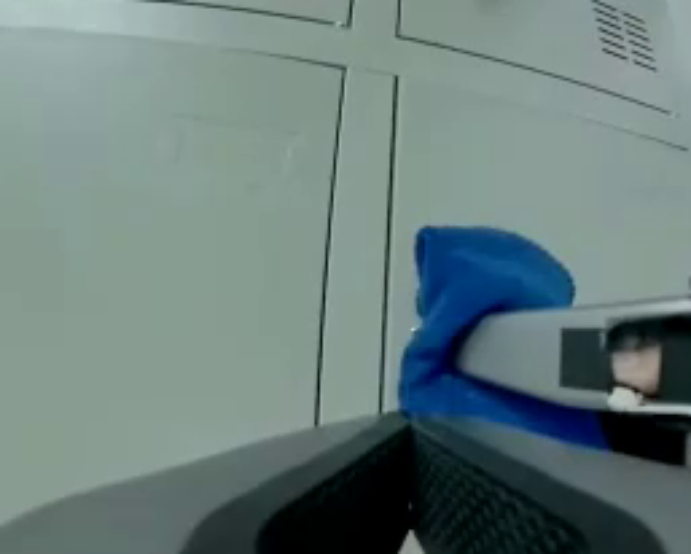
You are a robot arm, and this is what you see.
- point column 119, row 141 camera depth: 194mm
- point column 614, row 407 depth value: 105mm
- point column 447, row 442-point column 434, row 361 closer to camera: Point column 447, row 442
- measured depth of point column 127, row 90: 197mm
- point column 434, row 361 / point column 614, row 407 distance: 74mm
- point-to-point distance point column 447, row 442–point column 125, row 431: 158mm
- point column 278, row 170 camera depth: 206mm
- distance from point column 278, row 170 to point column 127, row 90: 96mm
